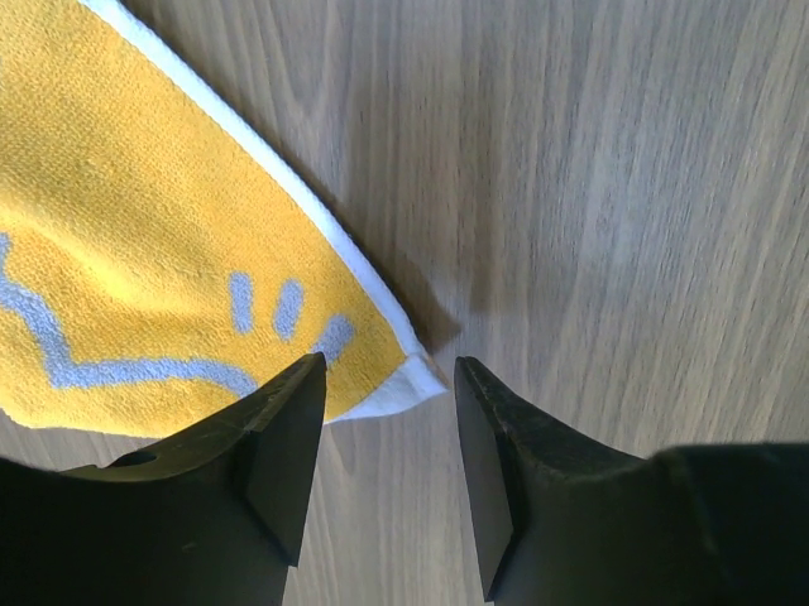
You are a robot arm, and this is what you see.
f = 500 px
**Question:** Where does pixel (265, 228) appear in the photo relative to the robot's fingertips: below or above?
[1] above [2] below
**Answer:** [1] above

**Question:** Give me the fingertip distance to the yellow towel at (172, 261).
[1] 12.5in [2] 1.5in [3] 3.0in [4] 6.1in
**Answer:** [3] 3.0in

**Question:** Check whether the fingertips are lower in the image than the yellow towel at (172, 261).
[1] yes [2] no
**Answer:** [1] yes

